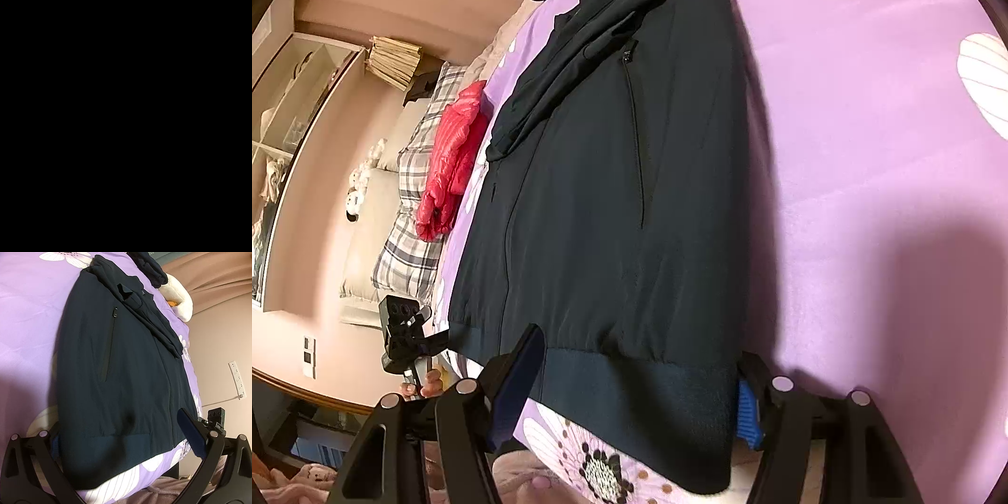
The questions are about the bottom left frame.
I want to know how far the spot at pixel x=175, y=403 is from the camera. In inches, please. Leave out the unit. 11.6
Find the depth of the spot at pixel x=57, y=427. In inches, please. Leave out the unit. 3.1
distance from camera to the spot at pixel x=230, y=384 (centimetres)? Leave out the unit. 88.5
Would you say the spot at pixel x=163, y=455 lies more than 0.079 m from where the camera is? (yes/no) yes
